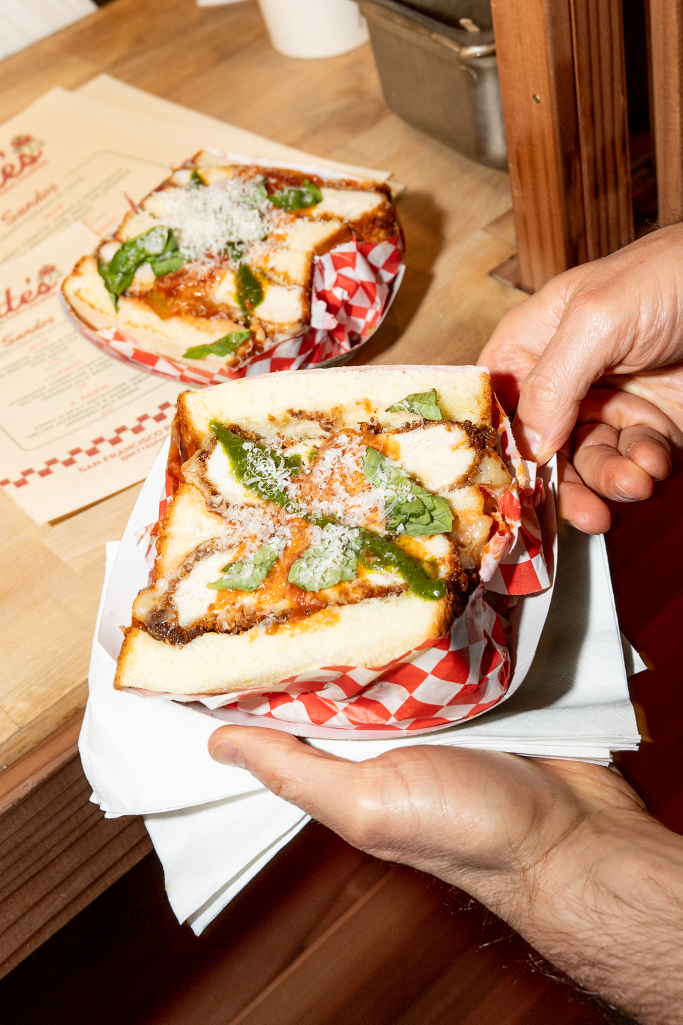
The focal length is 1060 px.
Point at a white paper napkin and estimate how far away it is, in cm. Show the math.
Pixel: (260, 823)
Opposite edges: (108, 815), (637, 655)
Apparent size = sqrt((637 - 108)^2 + (815 - 655)^2) = 553 px
Physical size ≈ 18.2 cm
Distance from the camera = focal length * physical size / apparent size = 1060 * 18.2 / 553 = 34.9 cm
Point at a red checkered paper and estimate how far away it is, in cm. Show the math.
Pixel: (433, 663)
Opposite edges: (301, 734), (540, 537)
Apparent size = sqrt((540 - 301)^2 + (734 - 537)^2) = 310 px
Physical size ≈ 9.5 cm
Distance from the camera = focal length * physical size / apparent size = 1060 * 9.5 / 310 = 32.5 cm
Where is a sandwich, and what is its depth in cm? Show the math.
Pixel: (315, 527)
Opposite edges: (115, 680), (490, 397)
Apparent size = sqrt((490 - 115)^2 + (680 - 397)^2) = 470 px
Physical size ≈ 15.0 cm
Distance from the camera = focal length * physical size / apparent size = 1060 * 15.0 / 470 = 33.8 cm
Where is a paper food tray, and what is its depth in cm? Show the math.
Pixel: (139, 579)
Opposite edges: (108, 591), (541, 628)
Apparent size = sqrt((541 - 108)^2 + (628 - 591)^2) = 435 px
Physical size ≈ 14.7 cm
Distance from the camera = focal length * physical size / apparent size = 1060 * 14.7 / 435 = 35.8 cm
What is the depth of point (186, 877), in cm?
34.8
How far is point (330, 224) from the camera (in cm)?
44.9
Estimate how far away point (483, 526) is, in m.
0.33
